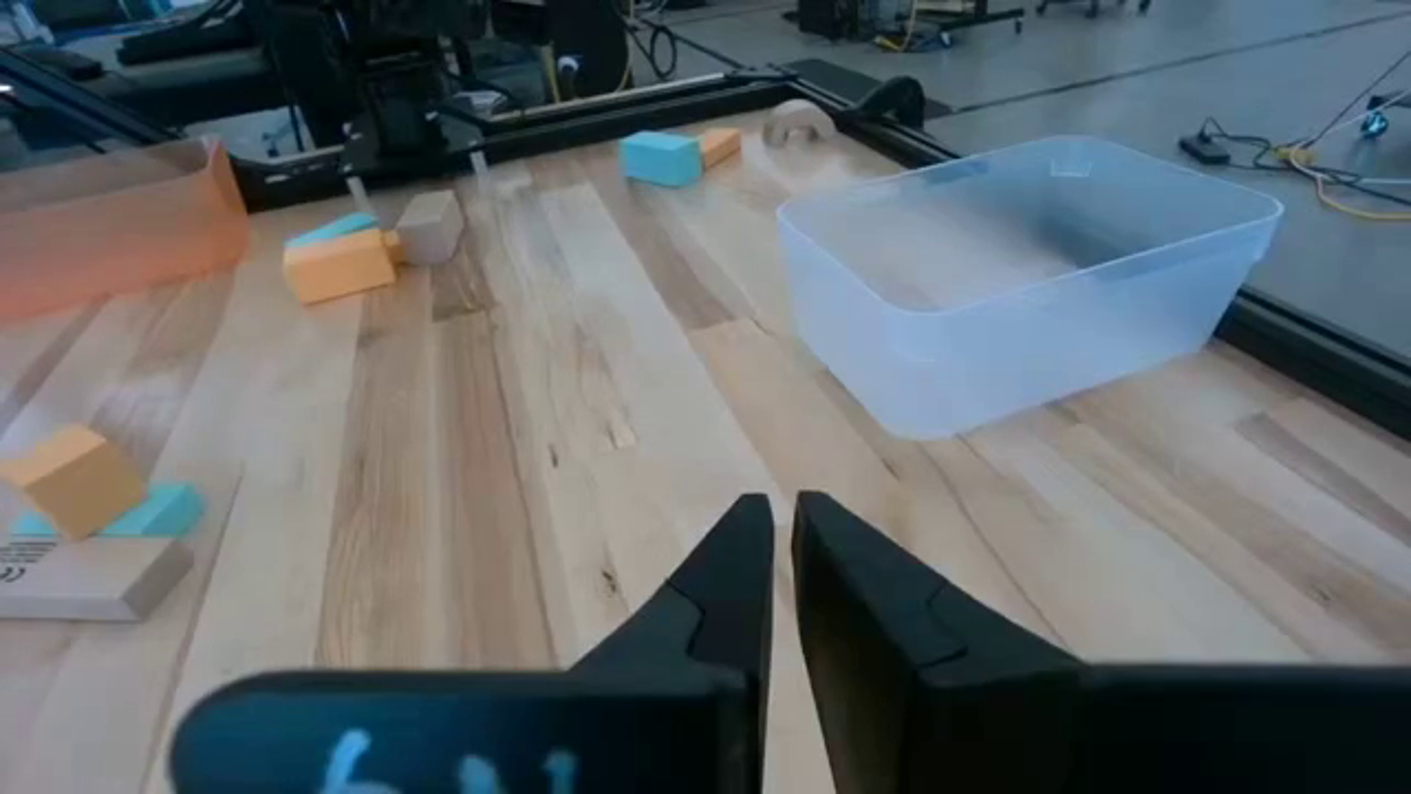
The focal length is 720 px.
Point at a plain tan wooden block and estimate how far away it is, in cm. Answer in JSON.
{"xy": [76, 477], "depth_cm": 27.3}
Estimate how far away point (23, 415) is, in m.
0.390
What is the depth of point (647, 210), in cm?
53.5
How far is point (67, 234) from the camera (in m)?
0.479
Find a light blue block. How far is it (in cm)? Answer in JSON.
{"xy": [658, 155], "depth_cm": 56.1}
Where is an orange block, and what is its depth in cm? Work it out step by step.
Position in the image: (340, 265)
Edges: (288, 278), (389, 255)
Size in the image = √((389 - 288)² + (278 - 255)²) = 104 px
Physical size ≈ 6.3 cm
Depth = focal length × physical size / size in the image = 720 × 6.3 / 104 = 43.6 cm
